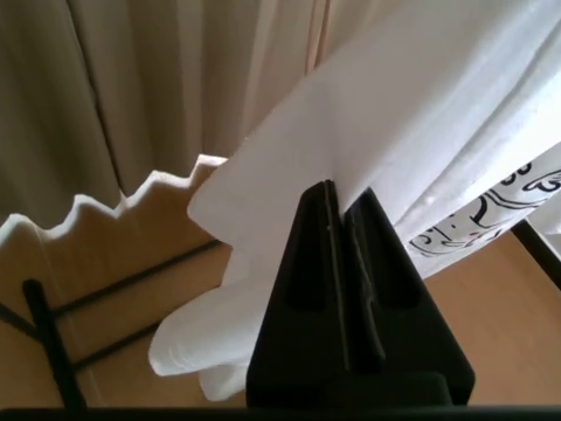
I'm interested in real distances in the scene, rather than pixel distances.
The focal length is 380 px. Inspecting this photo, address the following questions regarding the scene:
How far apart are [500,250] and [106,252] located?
4.892 feet

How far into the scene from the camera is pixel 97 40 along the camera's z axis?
0.798 meters

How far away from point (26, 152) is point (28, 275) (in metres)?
0.389

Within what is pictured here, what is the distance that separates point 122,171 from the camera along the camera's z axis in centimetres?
116.2

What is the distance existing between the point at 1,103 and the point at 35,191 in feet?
1.035

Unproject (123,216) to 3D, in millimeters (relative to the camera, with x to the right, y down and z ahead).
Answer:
(-512, 21, 1280)

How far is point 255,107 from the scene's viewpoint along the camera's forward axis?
3.882ft

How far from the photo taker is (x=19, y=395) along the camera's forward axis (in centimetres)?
97.2

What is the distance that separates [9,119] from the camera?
2.857ft

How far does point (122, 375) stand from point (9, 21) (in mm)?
850

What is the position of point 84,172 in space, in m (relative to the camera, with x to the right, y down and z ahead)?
(-0.548, -0.107, 1.106)

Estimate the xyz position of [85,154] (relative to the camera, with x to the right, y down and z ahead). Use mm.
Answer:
(-519, -149, 1054)

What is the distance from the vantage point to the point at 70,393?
3.272ft

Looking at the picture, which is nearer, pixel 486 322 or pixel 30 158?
pixel 30 158

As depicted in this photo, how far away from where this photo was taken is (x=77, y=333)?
108.4cm

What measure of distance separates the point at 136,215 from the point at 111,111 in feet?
1.378

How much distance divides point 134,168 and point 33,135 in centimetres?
29.7

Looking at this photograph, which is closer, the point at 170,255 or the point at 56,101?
the point at 56,101

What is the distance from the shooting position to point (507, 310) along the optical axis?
4.557 feet

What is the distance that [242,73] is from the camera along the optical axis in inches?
41.19

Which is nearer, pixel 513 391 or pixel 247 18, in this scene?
pixel 247 18
